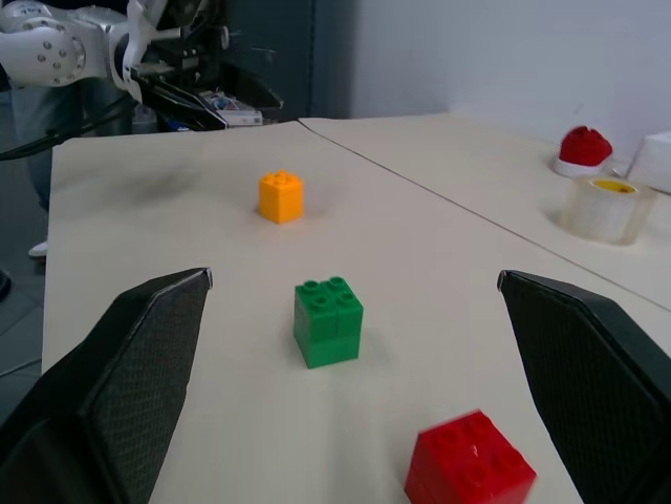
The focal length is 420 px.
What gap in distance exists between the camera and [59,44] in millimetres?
338

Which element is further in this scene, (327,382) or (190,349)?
(327,382)

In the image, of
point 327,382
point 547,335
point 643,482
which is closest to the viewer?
point 643,482

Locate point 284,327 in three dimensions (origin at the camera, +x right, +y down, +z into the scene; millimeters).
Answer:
(-28, 49, 267)

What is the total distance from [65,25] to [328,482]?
394 mm

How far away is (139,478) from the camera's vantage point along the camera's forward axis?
2.48 inches

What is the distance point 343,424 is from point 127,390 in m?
0.162

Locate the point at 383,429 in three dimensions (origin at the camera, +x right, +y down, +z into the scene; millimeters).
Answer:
(27, 88, 202)

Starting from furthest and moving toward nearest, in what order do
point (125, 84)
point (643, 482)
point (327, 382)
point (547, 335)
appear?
point (125, 84) → point (327, 382) → point (547, 335) → point (643, 482)

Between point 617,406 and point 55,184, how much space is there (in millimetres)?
524

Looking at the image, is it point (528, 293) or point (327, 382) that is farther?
point (327, 382)

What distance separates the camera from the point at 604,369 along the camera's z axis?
6.4 cm

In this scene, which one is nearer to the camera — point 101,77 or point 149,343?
point 149,343

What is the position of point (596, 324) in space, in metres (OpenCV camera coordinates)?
(0.044, 0.012, 0.068)

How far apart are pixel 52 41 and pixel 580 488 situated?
0.435 meters

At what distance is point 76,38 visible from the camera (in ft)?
1.120

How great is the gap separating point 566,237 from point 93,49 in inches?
18.26

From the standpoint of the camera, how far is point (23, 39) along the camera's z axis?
333 mm

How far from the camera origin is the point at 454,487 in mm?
142

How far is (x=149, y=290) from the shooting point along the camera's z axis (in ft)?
0.252

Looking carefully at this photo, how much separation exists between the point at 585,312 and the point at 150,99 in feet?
1.134

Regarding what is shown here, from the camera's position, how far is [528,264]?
0.350 meters

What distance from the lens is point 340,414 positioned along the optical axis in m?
0.210
